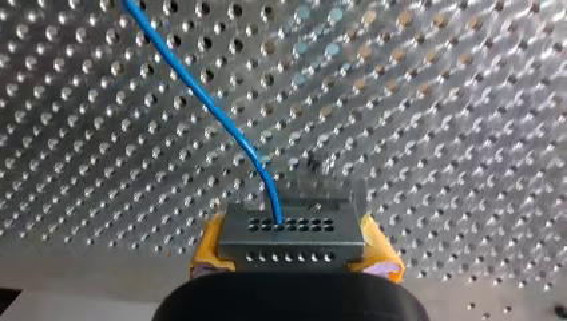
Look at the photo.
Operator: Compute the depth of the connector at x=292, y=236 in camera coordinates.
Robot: Around 4.5 inches.
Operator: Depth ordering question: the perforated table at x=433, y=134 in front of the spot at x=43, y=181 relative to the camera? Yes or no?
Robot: Yes.
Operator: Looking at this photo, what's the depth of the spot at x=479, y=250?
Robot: Around 12.4 inches.
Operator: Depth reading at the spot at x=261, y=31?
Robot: Around 9.8 inches.
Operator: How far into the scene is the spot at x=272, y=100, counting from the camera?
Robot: Around 10.7 inches.
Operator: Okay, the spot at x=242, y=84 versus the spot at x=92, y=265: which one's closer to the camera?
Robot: The spot at x=242, y=84.
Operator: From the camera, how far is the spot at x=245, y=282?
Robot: Around 3.2 inches.
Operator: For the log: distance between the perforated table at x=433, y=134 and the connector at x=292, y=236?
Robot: Around 7.5 inches.
